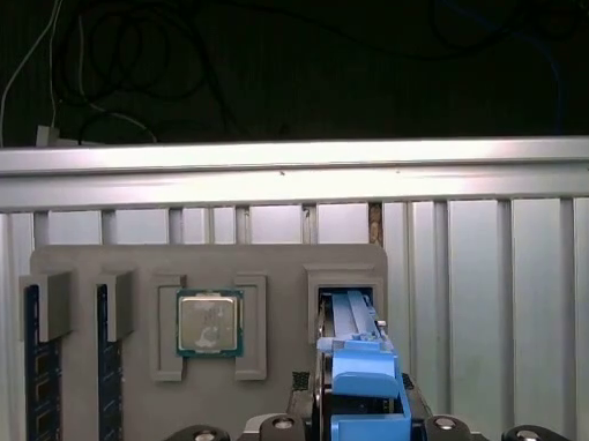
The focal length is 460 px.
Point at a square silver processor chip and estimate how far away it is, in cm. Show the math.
Position in the image: (207, 316)
Endpoints: (178, 323), (237, 323)
Size in the image = 237 - 178 = 59 px
Physical size: about 3.3 cm
Distance = focal length * physical size / size in the image = 460 * 3.3 / 59 = 25.7 cm
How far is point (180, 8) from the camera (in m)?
1.085
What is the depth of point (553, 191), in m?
0.282
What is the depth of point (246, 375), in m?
0.258
